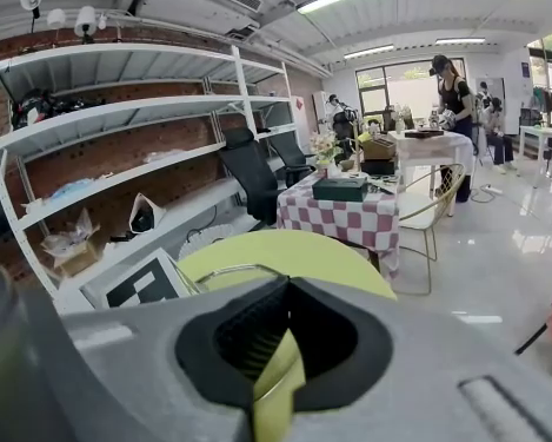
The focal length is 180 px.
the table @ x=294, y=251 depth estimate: 0.5 m
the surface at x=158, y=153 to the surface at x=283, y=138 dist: 1.4 m
